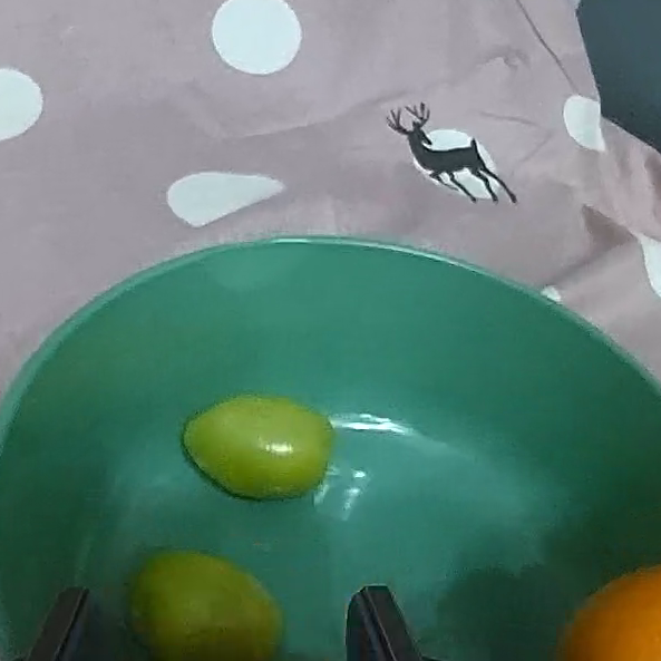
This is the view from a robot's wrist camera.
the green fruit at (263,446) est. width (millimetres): 35
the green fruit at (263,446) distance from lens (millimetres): 229
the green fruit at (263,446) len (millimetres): 50
